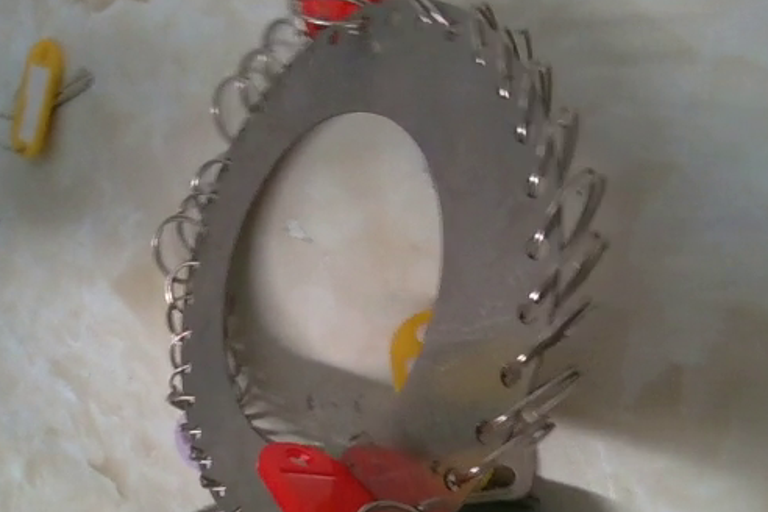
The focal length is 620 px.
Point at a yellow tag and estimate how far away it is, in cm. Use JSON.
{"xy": [42, 64], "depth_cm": 24.5}
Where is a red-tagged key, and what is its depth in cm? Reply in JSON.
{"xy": [317, 494], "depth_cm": 12.0}
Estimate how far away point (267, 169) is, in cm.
18.7
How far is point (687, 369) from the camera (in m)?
0.13
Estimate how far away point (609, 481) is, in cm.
14.5
